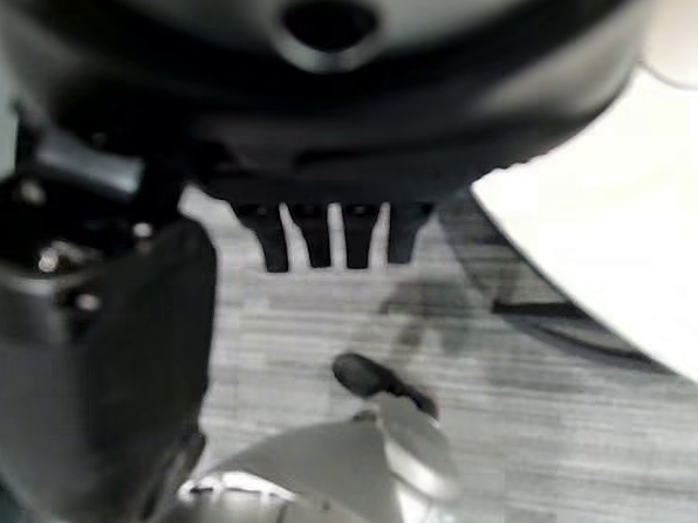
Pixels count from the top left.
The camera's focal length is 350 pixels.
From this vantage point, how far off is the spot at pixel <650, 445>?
The depth is 51.5 cm.
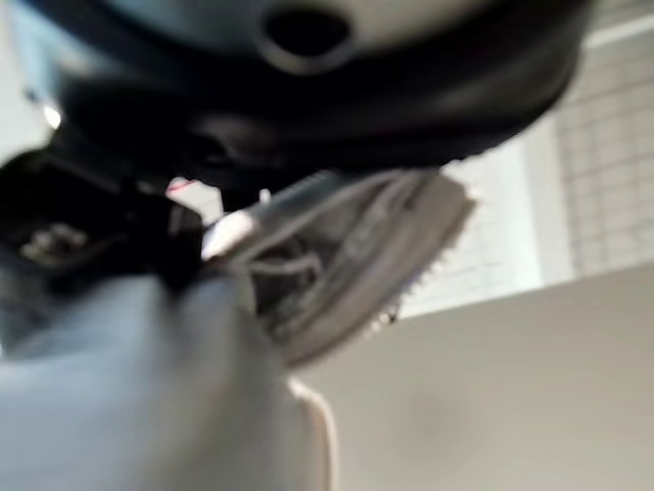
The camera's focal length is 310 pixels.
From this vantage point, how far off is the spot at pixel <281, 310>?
The depth is 8.1 cm.
